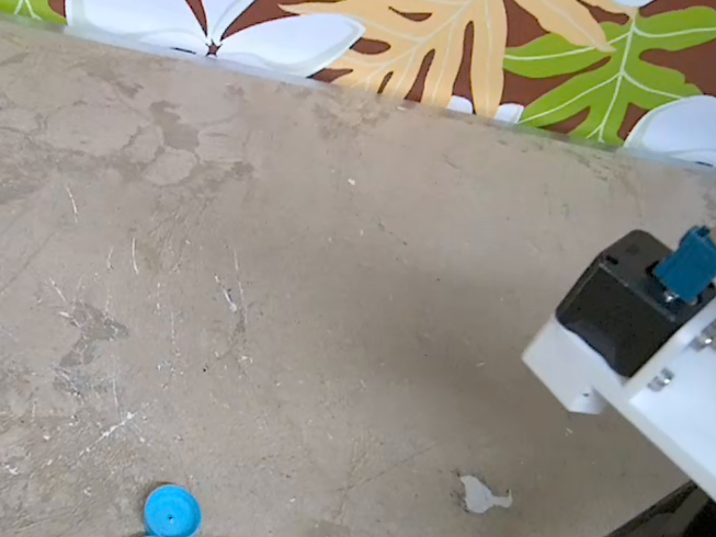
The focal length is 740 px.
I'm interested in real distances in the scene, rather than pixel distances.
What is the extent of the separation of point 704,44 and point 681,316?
0.536 m

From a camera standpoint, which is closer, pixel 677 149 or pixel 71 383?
pixel 71 383

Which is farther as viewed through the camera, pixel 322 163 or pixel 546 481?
pixel 322 163

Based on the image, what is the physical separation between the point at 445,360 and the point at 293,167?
0.543 feet

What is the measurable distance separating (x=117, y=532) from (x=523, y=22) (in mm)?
509

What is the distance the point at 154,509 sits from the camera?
314 mm

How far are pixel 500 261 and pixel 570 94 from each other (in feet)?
0.756

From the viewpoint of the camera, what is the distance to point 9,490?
29.3 cm

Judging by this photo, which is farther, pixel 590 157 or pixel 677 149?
pixel 677 149

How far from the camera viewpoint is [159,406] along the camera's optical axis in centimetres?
35.5

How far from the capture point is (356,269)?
48.3cm

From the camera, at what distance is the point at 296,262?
0.465m

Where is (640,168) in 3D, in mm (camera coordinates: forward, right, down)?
(709, 226, -70)

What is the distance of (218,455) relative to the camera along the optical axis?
35.2 centimetres

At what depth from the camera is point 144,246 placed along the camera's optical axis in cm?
42.2

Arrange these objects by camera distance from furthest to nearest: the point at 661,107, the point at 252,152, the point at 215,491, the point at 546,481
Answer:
the point at 661,107 > the point at 252,152 > the point at 546,481 > the point at 215,491

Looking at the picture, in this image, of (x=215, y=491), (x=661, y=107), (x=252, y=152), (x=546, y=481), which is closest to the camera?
(x=215, y=491)

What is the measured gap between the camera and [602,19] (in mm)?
677

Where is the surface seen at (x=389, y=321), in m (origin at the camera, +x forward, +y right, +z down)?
(0.465, 0.016, 0.032)

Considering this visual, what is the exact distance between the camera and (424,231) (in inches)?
21.08

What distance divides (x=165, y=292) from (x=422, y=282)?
0.570ft

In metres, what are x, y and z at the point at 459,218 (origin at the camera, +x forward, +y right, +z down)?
(0.562, 0.065, -0.028)

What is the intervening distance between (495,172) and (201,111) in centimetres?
23.2
